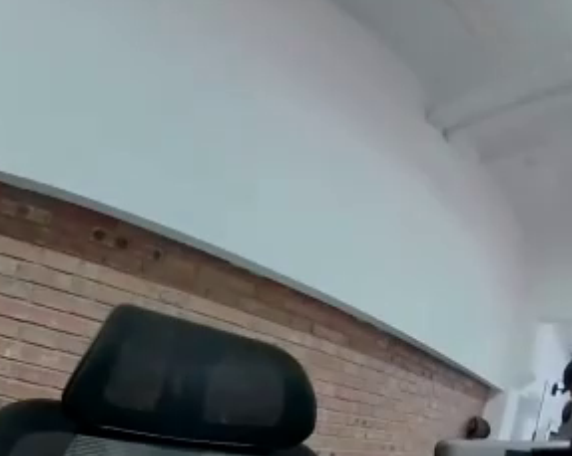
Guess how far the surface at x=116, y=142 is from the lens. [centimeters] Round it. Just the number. 76
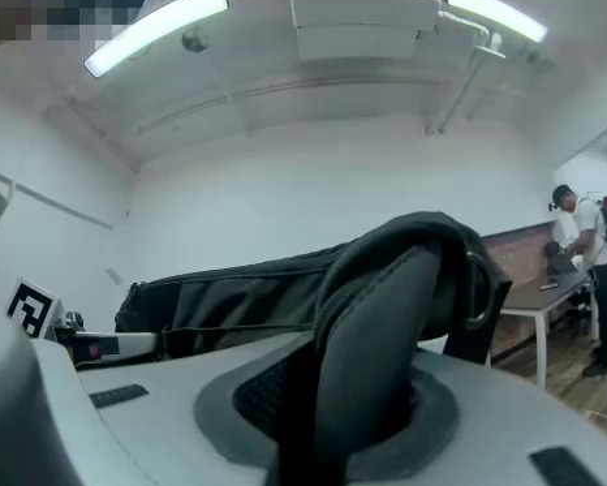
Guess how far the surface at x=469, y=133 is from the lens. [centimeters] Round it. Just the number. 163
